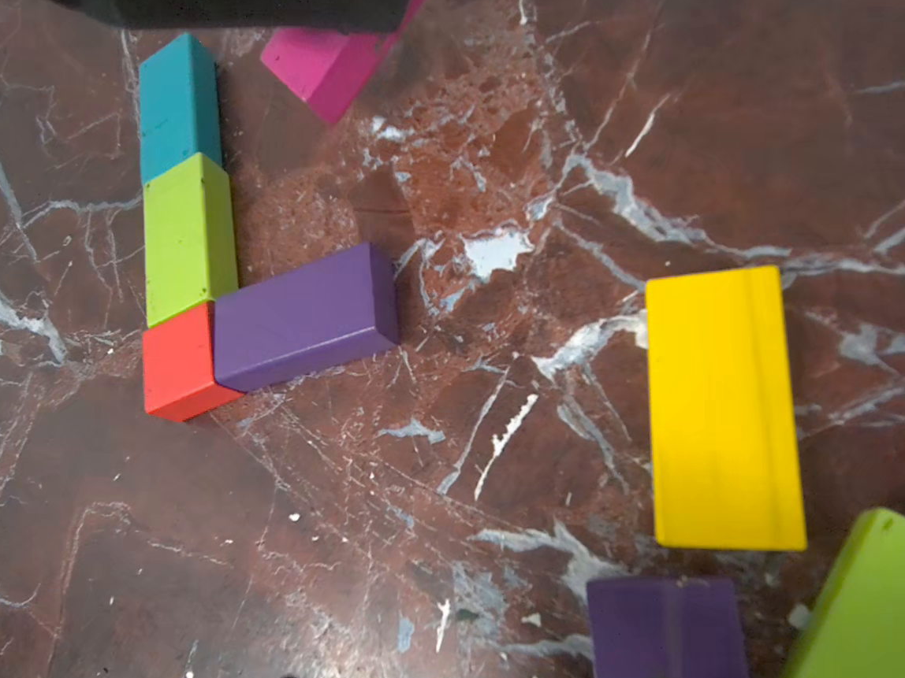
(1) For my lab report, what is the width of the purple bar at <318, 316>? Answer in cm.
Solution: About 3.1 centimeters, judging by the image.
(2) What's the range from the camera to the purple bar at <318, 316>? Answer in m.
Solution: Estimated at 0.163 meters.
